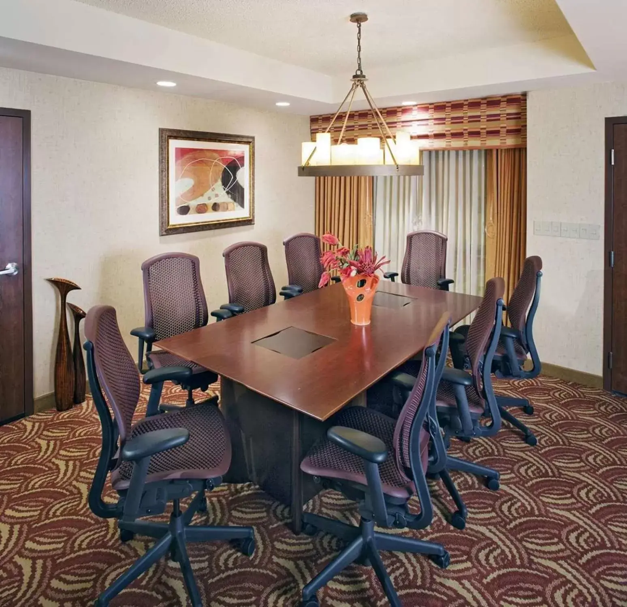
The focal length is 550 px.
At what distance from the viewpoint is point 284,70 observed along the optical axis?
14.6 feet

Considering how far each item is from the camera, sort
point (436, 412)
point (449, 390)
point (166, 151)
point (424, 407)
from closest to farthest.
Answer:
1. point (424, 407)
2. point (436, 412)
3. point (449, 390)
4. point (166, 151)

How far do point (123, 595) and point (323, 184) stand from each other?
462 cm

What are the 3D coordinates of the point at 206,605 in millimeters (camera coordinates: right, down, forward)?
(-412, 1160, 2119)

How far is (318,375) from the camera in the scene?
249 centimetres

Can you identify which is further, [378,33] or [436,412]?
[378,33]

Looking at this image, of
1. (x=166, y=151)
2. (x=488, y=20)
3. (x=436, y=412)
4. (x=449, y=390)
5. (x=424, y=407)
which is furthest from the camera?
(x=166, y=151)

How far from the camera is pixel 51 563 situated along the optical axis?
2336 mm

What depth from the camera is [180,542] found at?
2232 mm

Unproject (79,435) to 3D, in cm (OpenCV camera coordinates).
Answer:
(-148, 84, 350)

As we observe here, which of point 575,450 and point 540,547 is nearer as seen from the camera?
point 540,547

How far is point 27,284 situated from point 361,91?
3.10 metres

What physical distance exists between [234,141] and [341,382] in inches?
129

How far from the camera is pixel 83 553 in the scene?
2.40m

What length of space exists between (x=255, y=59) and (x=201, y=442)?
10.0 ft

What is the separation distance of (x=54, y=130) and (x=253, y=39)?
147 centimetres

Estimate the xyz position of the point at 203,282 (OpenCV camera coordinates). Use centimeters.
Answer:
(-99, -19, 495)

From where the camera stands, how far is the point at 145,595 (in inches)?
85.0

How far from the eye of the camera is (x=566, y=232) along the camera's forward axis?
424cm

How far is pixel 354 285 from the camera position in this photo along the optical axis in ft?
10.6

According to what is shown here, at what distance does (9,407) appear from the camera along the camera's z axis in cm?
366

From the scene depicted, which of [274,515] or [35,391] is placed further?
[35,391]

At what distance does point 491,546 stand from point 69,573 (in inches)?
71.4
